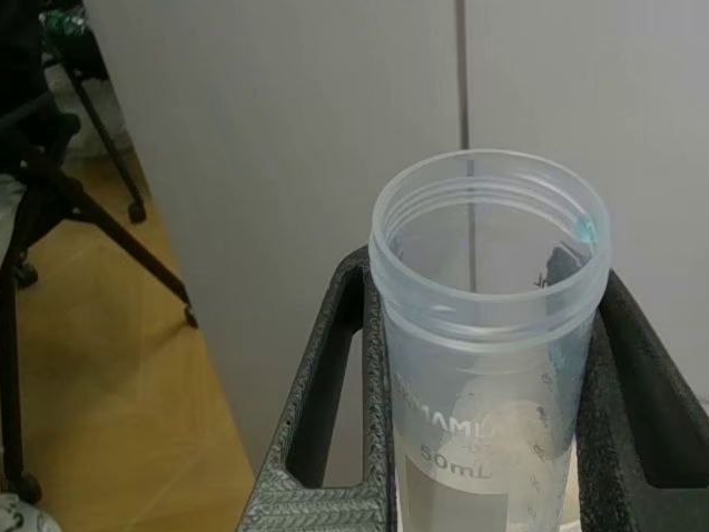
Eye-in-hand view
How far is point x=94, y=431 from point x=699, y=319? Report lengths in m. Roughly is fine. 1.5
How far is point x=165, y=445 from point x=97, y=268? Report lengths in m. Roughly is fine. 0.8
How far is point x=43, y=415 from point x=122, y=48? Report lengths in m. Roughly is fine. 1.3
Which is the closer of the two, point x=246, y=244 or point x=165, y=445? point x=246, y=244
